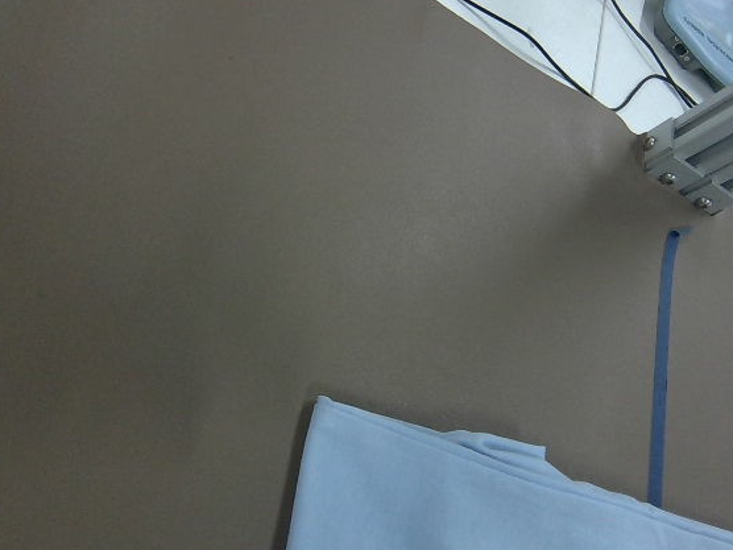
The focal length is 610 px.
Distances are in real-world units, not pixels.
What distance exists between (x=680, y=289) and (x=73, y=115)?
342mm

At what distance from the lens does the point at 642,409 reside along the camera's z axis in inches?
12.79

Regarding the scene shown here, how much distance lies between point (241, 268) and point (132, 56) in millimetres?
103

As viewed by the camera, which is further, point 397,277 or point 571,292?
point 571,292

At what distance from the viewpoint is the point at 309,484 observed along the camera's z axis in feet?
0.770

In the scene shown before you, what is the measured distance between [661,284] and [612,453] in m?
0.116

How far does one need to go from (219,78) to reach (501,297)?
0.558 ft

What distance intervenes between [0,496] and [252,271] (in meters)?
0.114

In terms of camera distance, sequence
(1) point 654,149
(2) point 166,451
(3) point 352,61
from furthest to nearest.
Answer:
(1) point 654,149, (3) point 352,61, (2) point 166,451

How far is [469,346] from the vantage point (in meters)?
0.289

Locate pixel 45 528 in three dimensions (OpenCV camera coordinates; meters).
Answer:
(-0.101, 0.079, 0.195)

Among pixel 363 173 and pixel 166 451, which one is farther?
pixel 363 173

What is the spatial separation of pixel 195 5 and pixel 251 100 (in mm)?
52

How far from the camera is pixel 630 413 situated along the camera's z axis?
0.320 m

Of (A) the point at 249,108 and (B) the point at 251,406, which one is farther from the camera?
(A) the point at 249,108

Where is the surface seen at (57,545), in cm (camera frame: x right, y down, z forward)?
(-9.7, 8.5, 19.5)

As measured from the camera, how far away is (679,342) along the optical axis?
14.00 inches

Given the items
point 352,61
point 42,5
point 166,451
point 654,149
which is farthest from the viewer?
point 654,149

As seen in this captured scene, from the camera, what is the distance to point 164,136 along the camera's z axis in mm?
256

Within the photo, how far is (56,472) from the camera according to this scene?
0.202 m

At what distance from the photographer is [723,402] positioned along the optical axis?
35.5cm

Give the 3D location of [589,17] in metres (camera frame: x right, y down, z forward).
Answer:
(0.230, -0.265, 0.621)

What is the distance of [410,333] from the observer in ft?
0.909
